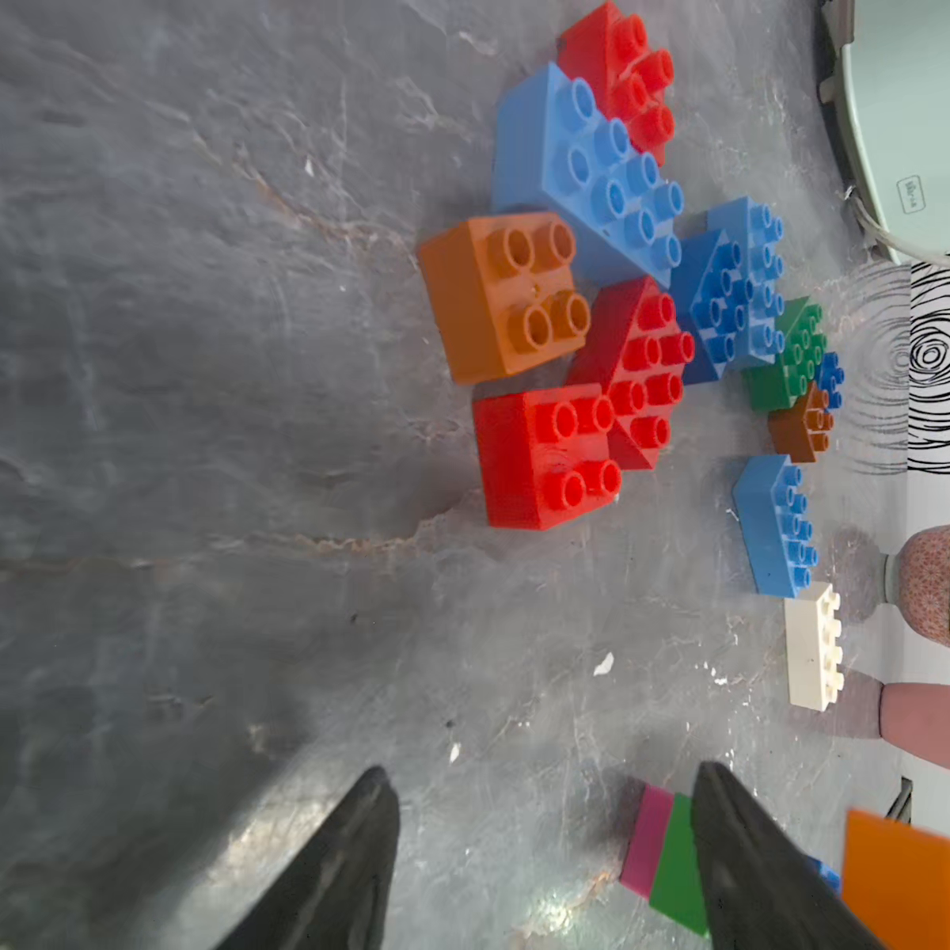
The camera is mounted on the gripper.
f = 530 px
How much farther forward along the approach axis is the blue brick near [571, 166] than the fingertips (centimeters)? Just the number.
8.8
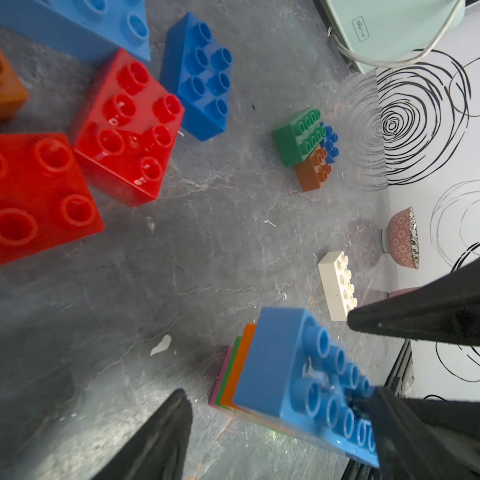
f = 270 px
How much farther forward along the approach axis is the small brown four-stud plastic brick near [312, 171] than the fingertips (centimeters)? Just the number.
19.3
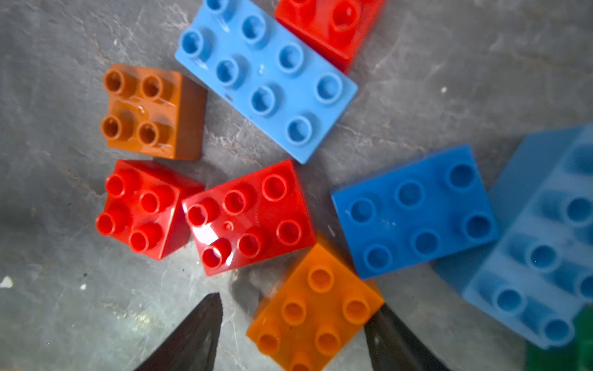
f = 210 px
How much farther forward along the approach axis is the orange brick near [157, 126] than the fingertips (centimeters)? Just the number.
1.6
